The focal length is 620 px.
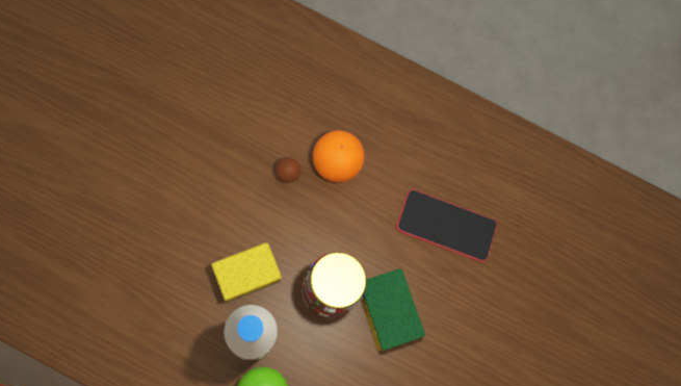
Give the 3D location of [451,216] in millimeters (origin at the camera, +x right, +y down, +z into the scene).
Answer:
(176, 38, 986)

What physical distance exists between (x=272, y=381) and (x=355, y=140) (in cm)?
36.8

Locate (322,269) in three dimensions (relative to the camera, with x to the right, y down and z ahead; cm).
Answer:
(-2.4, 10.2, 82.0)

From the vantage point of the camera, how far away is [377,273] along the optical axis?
0.953 meters

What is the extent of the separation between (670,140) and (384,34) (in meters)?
0.950

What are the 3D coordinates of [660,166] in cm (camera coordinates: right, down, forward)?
(98.3, -7.9, 194.4)

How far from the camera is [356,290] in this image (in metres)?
0.818

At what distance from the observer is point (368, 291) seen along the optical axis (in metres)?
0.905

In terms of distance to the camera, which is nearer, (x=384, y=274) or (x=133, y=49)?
(x=384, y=274)

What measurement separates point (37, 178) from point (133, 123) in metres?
0.165

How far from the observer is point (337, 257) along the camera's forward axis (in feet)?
2.715

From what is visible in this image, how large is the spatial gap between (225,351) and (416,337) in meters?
0.278

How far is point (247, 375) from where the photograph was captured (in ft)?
2.748

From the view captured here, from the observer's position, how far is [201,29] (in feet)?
3.370

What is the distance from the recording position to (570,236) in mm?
1013

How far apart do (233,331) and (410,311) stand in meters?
0.285

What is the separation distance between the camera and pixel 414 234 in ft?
3.180

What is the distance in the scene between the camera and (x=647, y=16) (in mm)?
2095

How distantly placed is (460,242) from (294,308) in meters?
0.278
